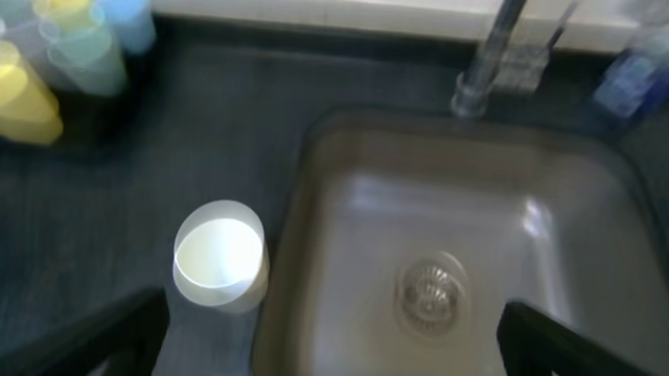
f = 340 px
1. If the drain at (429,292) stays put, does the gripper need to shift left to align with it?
no
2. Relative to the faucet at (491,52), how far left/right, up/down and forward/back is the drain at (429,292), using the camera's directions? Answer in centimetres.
left 5.9, down 26.6, forward 3.1
